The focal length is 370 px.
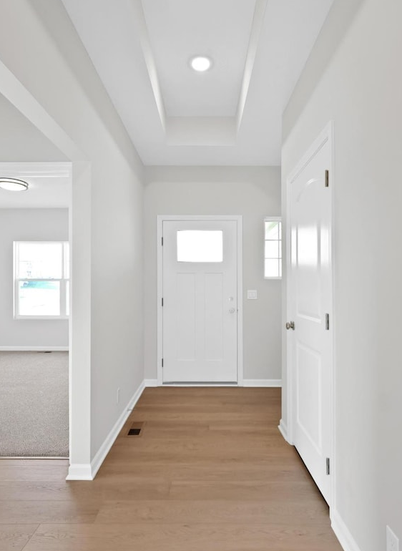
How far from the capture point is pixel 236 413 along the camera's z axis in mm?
3473

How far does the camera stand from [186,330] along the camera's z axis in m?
4.43

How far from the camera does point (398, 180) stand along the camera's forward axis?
127cm

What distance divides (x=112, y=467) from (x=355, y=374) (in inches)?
69.0

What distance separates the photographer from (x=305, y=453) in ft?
8.05

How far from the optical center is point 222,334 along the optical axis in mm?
4416

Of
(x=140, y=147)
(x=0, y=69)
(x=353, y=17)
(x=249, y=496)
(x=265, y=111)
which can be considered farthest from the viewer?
(x=140, y=147)

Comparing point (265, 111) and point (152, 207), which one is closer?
point (265, 111)

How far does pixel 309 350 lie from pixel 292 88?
1.90m

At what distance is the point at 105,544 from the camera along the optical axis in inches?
68.1

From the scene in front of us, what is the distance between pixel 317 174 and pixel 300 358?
4.04 ft

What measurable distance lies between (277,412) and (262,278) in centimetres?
156

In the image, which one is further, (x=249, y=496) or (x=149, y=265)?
(x=149, y=265)

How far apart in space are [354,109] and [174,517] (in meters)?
2.18

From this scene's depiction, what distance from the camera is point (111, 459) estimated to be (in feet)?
8.52

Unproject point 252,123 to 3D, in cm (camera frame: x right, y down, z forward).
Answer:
(46, -135, 333)

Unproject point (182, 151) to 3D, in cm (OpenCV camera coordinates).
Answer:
(-19, -132, 398)

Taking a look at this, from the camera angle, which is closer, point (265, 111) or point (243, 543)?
point (243, 543)

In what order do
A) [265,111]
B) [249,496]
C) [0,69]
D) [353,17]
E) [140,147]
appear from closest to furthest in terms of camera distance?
1. [0,69]
2. [353,17]
3. [249,496]
4. [265,111]
5. [140,147]

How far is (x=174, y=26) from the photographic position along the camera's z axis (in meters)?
2.50

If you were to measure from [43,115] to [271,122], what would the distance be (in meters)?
2.13

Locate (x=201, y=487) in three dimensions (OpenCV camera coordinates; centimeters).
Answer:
(0, 127, 222)

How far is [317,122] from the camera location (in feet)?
7.22
